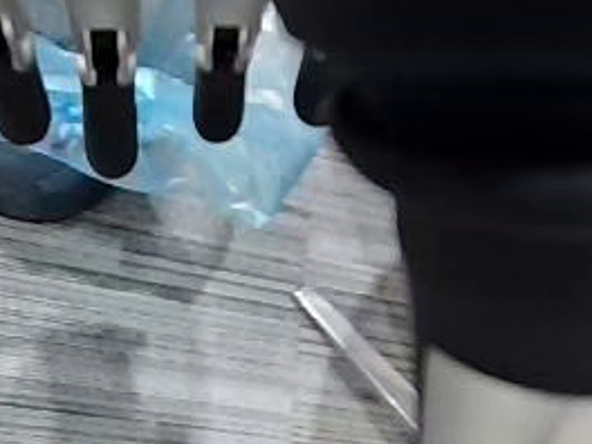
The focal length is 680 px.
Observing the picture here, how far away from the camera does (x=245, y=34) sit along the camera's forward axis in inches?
5.76

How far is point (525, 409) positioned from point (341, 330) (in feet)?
1.97

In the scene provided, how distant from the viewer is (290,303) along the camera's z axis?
26.60 inches

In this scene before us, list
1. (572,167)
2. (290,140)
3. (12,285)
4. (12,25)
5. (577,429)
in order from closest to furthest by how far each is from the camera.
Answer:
(572,167) < (577,429) < (12,25) < (290,140) < (12,285)

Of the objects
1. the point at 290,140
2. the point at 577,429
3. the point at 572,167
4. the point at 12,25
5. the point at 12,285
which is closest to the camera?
the point at 572,167

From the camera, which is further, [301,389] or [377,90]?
[301,389]

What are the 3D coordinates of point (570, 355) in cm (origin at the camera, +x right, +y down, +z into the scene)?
(2.7, 1.3, 7.2)

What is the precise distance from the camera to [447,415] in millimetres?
85

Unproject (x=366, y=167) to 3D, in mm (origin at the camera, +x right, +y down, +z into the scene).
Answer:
(7, -5, 69)

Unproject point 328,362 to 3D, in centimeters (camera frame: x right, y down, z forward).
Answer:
(3.2, 14.0, 68.1)

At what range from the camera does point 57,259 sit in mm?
570

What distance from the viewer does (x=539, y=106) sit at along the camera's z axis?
54mm

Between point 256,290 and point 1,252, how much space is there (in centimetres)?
24.6

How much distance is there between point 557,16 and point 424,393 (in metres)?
0.05

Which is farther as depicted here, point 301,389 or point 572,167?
point 301,389

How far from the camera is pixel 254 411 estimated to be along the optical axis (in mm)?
631

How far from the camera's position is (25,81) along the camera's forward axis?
14.8 cm

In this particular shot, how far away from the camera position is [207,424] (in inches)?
23.84

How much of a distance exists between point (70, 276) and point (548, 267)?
0.56 meters

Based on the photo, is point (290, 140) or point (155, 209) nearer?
point (290, 140)

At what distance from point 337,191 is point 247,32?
1.933 ft

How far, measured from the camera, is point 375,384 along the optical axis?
0.67 metres

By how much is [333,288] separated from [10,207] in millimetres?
332
